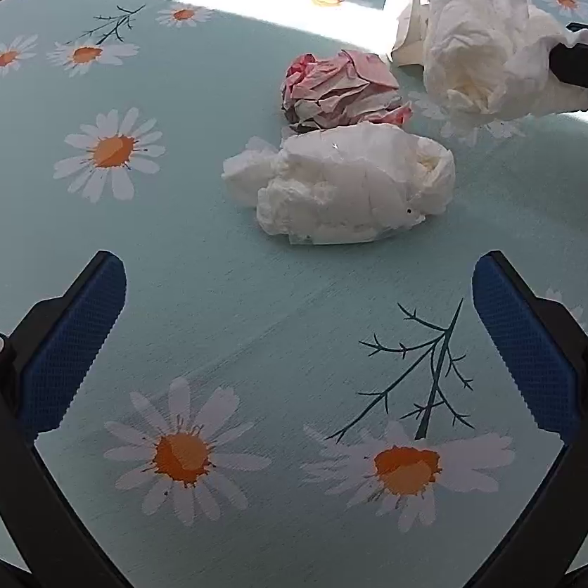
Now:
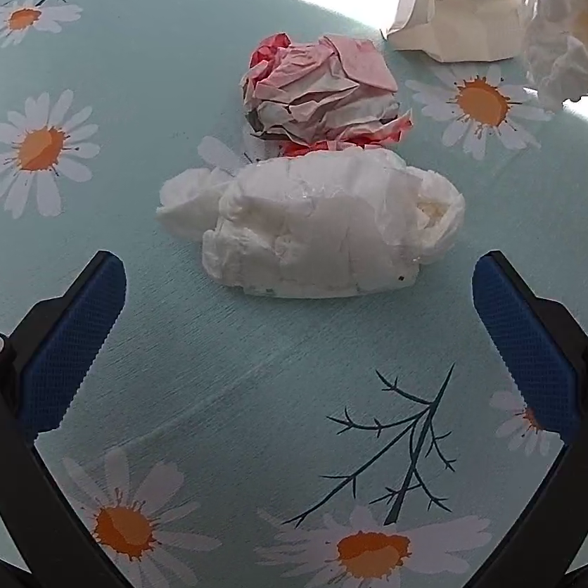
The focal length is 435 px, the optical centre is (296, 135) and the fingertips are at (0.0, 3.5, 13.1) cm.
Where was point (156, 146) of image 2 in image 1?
[212, 144]
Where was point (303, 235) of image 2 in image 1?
[334, 179]
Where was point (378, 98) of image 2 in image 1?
[385, 93]
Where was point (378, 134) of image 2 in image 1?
[386, 118]
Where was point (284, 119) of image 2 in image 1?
[315, 112]
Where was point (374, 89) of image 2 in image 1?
[381, 87]
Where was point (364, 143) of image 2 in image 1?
[376, 122]
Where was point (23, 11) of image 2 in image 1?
[85, 49]
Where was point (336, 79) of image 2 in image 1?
[352, 80]
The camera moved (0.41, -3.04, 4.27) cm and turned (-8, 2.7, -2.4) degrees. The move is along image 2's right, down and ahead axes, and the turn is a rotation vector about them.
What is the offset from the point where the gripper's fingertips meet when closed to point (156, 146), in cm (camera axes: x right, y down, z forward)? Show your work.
Same point in image 1: (212, 144)
Lens distortion: small
With the camera's turn undone = (212, 144) rotated by (8, -2.7, 2.4) degrees = (191, 79)
Shift in y = 79 - 146 = -67 px
Pixels from centre = 79 - 135 = -56 px
Depth = (focal length * move down - pixels from centre * move ahead) / shift = (435 * (-3.04) - (-56) * 4.27) / (-67) = (-1322.4 - (-239.12)) / (-67) = -1083.28 / (-67) = 16.2 cm
Right of the camera ≈ -5.4 cm
Down from the camera ≈ 0.4 cm
From the fingertips = (right, down, depth) - fingertips = (-5.4, 0.4, 16.2) - (0.0, 3.5, 13.1) = (-5.4, -3.1, 3.1) cm
Between the fingers? no
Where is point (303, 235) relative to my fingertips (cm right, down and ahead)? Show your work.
Same point in image 1: (334, 179)
Lens distortion: small
With the camera's turn undone = (334, 179) rotated by (8, -2.7, 2.4) degrees = (313, 119)
Shift in y = 119 - 235 = -116 px
Pixels from centre = 119 - 135 = -16 px
Depth = (focal length * move down - pixels from centre * move ahead) / shift = (435 * (-3.04) - (-16) * 4.27) / (-116) = (-1322.4 - (-68.32)) / (-116) = -1254.08 / (-116) = 10.8 cm
Right of the camera = (x - centre x) * depth / focal length = (303 - 296) * 10.8 / 435 = 0.2 cm
Down from the camera = (y - centre y) * depth / focal length = (235 - 135) * 10.8 / 435 = 2.5 cm
From the fingertips = (right, down, depth) - fingertips = (0.2, 2.5, 10.8) - (0.0, 3.5, 13.1) = (0.2, -1.0, -2.3) cm
Between the fingers? maybe
